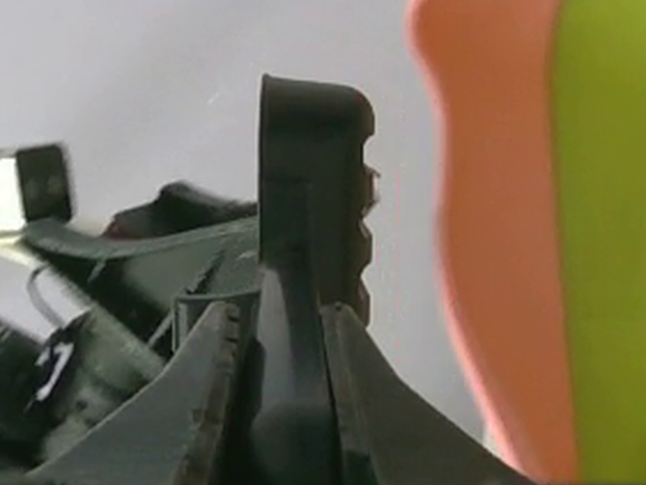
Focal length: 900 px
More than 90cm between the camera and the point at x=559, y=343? no
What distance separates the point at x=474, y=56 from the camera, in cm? I'd say 40.7cm.
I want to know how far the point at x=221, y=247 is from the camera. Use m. 0.358m, roughly.
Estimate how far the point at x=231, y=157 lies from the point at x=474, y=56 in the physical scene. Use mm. It's about 416mm.
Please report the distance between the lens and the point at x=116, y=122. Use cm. About 77.6cm from the camera.
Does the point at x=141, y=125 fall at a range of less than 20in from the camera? no
